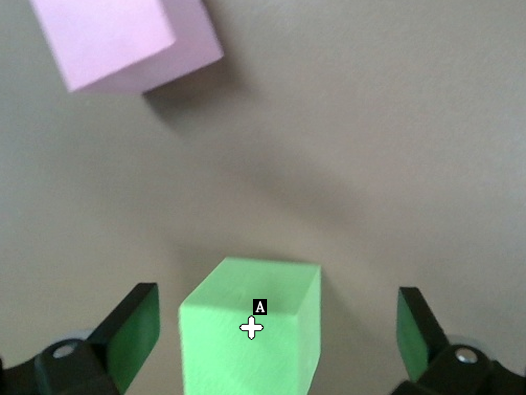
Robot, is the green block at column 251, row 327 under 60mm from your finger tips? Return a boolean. true
